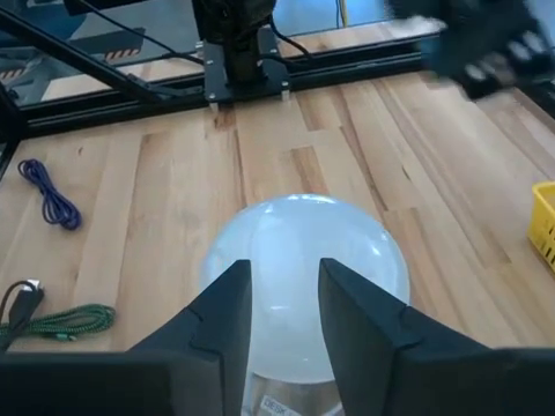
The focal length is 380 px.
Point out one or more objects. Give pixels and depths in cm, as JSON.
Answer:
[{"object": "dome", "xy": [306, 277], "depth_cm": 15.8}]

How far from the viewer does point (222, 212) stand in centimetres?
41.6

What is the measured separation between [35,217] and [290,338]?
1.371 ft

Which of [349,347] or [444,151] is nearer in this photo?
[349,347]

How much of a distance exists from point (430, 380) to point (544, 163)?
0.47 m

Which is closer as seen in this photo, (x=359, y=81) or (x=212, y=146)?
(x=212, y=146)

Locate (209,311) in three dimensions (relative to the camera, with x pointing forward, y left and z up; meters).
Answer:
(0.071, 0.013, -0.020)

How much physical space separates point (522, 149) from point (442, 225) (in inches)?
6.17

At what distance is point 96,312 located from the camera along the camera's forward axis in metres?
0.33

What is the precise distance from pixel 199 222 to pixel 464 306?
0.27 m

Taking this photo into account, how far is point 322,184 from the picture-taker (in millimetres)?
434

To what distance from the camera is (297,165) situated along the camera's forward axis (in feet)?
1.50

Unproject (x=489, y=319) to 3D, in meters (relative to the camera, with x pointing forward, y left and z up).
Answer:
(0.316, -0.172, -0.091)

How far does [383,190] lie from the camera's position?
421mm

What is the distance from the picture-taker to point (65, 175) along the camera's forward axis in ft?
1.58

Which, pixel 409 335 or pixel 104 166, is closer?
pixel 409 335

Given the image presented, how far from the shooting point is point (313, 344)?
0.14m

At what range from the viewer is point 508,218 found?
0.38 metres
